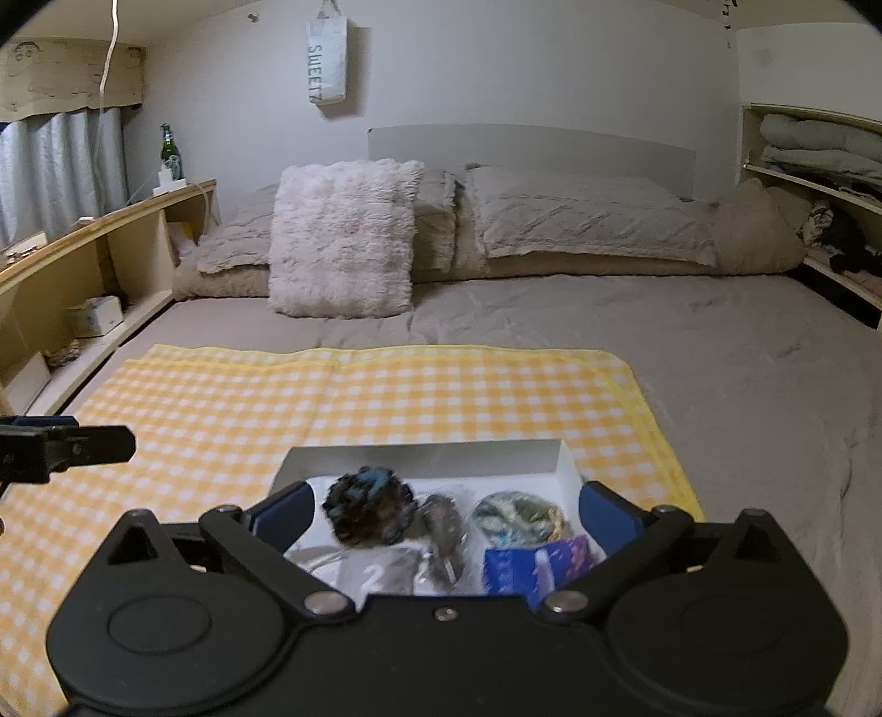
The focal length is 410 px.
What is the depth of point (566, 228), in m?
0.968
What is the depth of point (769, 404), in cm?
53.8
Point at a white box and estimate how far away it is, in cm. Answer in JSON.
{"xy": [569, 468], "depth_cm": 42.1}
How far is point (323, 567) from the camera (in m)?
0.367
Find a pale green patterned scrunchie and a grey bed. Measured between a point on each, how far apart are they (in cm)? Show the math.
Pale green patterned scrunchie: pixel (518, 514), depth ≈ 36.2 cm
Grey bed: pixel (716, 341), depth ≈ 71.9 cm
Difference in the image plane ≈ 53.1 cm
Depth difference = 71.9 - 36.2 = 35.7 cm
Distance = √(difference in the image plane² + depth difference²) = √(53.1² + 35.7²) = 64.0 cm
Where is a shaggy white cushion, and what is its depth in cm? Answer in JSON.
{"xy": [345, 237], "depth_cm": 82.7}
